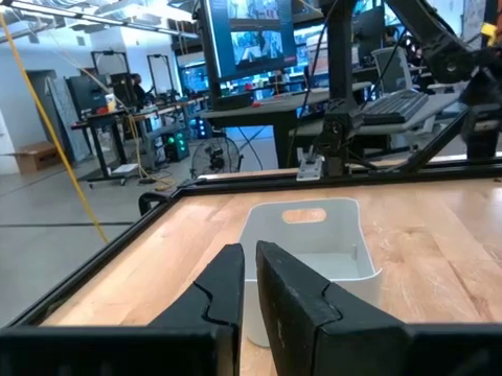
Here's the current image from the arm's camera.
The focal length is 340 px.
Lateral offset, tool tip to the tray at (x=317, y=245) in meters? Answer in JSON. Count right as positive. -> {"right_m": 0.128}
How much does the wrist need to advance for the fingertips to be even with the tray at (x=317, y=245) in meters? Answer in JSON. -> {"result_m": 0.312}
